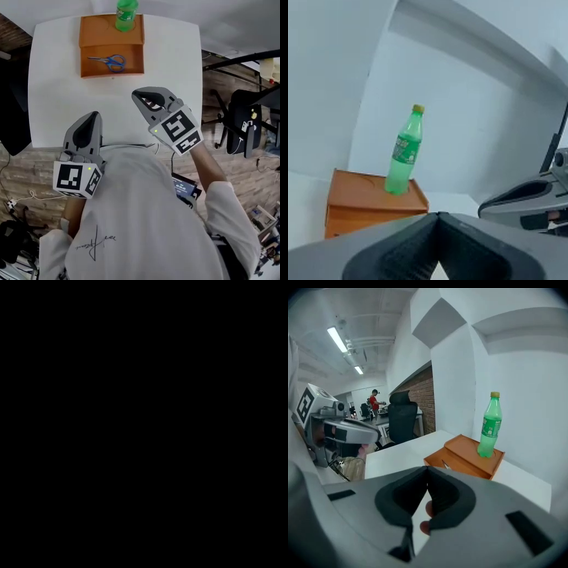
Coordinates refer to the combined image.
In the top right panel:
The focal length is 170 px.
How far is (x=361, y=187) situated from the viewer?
1.329ft

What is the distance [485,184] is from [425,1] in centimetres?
100.4

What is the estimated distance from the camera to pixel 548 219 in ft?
0.46

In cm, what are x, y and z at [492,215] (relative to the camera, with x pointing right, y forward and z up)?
(7.2, 17.3, -8.5)

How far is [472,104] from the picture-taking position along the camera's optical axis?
2.642 ft

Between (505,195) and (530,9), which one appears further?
(530,9)

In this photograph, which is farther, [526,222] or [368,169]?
[368,169]

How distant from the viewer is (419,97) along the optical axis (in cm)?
71.1

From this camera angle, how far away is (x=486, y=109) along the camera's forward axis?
83.9cm

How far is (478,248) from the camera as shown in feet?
0.22

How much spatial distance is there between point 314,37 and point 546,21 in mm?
1035

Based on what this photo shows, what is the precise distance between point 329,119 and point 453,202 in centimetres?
50.5

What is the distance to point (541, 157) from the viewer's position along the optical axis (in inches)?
43.85

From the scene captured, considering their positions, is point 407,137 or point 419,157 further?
point 419,157

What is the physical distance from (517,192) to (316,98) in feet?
1.71

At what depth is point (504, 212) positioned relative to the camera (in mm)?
165

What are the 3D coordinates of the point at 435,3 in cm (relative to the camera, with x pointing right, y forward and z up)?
(2.5, 54.4, 53.2)

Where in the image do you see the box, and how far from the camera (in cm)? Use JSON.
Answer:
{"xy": [367, 204], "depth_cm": 35.0}
